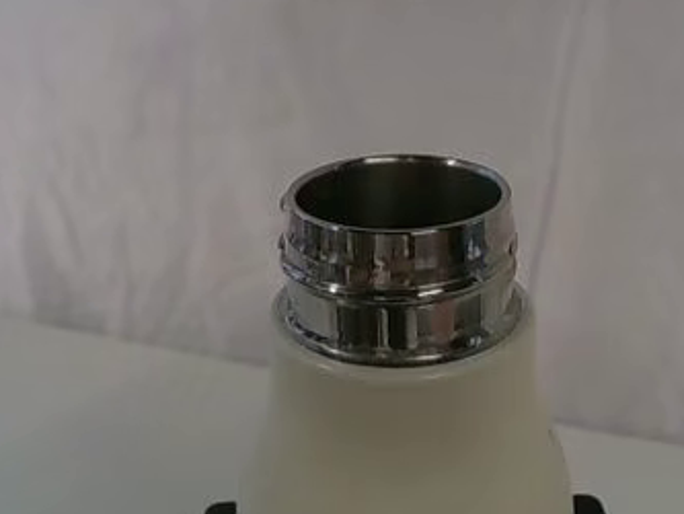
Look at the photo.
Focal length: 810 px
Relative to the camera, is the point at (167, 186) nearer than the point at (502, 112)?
nope

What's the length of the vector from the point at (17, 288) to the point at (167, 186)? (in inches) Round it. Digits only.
8

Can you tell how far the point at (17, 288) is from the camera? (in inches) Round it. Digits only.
29

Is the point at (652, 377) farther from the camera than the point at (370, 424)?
yep

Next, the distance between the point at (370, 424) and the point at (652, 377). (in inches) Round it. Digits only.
18

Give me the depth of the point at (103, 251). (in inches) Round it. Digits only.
27

